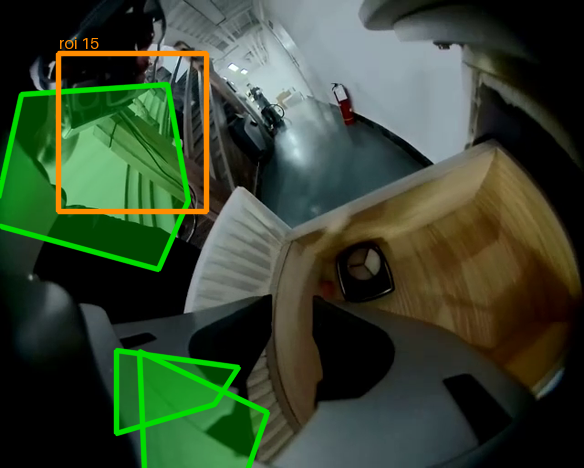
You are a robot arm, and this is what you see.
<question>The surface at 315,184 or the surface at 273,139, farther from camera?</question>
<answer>surface at 273,139</answer>
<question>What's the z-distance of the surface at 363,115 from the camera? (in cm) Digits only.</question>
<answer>101.2</answer>
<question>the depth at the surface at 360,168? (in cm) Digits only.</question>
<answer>92.7</answer>
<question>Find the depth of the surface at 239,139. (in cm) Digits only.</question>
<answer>143.2</answer>
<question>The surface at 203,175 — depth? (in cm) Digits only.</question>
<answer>66.5</answer>
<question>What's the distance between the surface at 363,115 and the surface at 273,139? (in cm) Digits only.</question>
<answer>159.6</answer>
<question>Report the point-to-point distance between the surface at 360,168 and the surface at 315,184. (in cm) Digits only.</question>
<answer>38.1</answer>
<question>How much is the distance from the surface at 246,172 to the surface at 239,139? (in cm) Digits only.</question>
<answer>49.8</answer>
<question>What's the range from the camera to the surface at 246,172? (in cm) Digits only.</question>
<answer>138.8</answer>
